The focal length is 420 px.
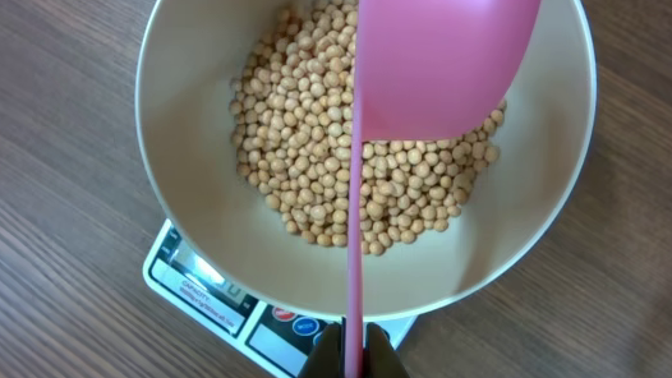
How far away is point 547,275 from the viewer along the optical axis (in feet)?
0.76

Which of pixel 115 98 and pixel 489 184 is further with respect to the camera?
pixel 115 98

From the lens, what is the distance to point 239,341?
243 millimetres

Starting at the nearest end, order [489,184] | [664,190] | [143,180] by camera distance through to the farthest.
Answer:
1. [489,184]
2. [664,190]
3. [143,180]

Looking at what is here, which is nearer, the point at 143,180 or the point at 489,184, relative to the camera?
the point at 489,184

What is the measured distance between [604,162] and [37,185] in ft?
1.18

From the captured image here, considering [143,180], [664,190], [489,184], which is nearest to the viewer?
[489,184]

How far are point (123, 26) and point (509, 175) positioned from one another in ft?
0.85

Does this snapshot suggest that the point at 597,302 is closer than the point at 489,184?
No

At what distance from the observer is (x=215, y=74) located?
198 millimetres

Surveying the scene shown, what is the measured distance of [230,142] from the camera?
20.8cm

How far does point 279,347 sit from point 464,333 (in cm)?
10.8

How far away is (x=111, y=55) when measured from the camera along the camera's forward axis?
0.919 feet

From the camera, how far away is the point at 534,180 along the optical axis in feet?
0.52

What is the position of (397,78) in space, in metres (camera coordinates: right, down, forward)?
(0.016, -0.029, 0.109)

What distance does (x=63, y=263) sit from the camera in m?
0.28

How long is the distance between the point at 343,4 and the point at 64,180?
21.7 cm

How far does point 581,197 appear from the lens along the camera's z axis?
230 millimetres

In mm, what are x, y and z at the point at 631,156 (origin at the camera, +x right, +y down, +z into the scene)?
(169, -19, 227)

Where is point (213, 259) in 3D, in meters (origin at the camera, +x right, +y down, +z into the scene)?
(-0.045, 0.026, 0.156)

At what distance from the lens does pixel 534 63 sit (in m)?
0.17

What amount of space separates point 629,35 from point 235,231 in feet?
0.80

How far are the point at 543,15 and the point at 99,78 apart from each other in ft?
0.88
